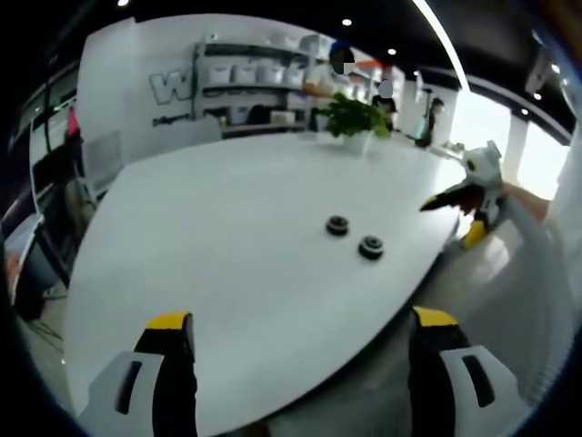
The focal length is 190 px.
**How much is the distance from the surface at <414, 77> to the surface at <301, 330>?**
Close to 5817 mm.

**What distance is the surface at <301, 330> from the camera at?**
Around 194 mm.

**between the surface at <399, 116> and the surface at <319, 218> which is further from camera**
Looks like the surface at <399, 116>.

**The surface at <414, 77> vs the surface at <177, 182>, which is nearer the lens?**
The surface at <177, 182> is in front.

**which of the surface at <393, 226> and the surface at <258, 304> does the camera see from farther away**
The surface at <393, 226> is further.

